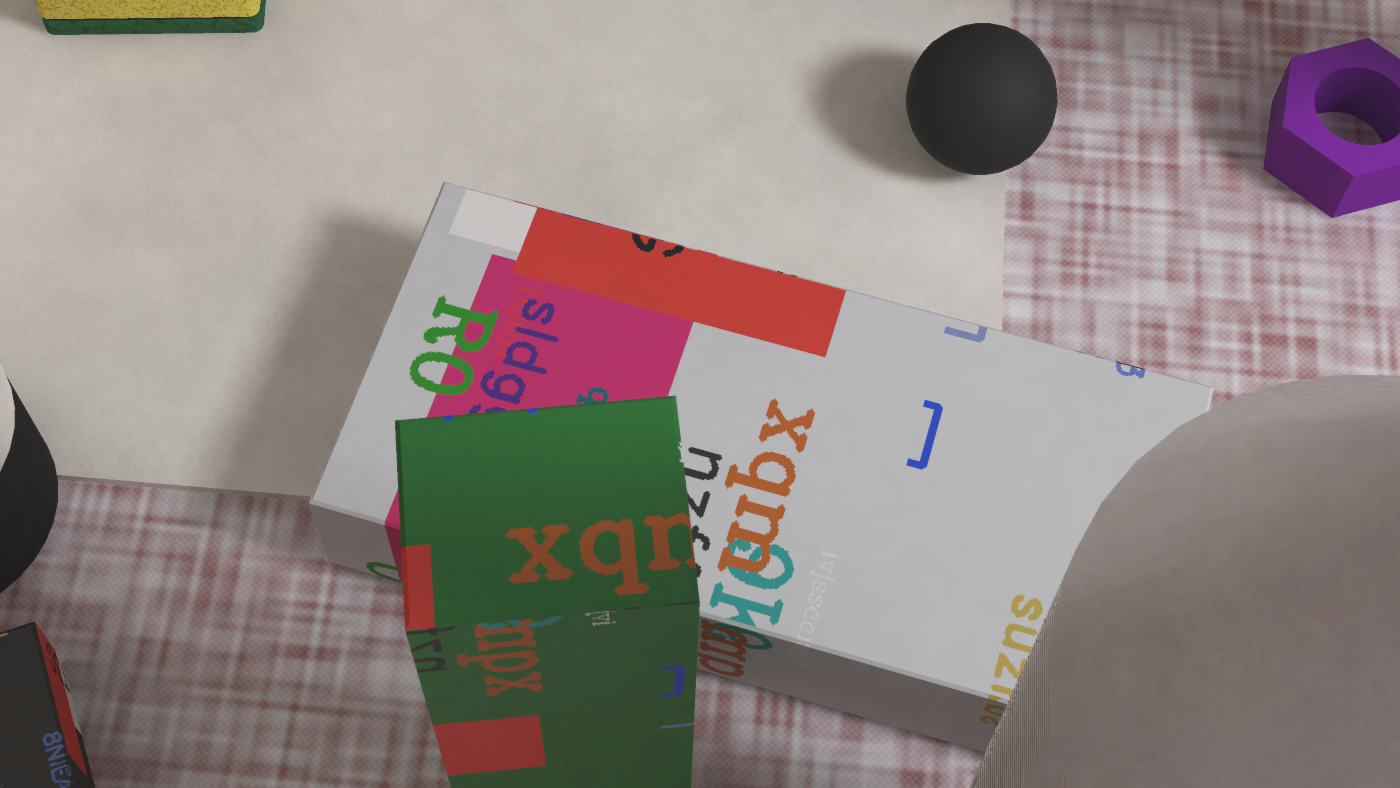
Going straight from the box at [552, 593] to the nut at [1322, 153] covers 31 cm.
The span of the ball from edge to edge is 4 cm.
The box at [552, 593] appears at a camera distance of 31 cm.
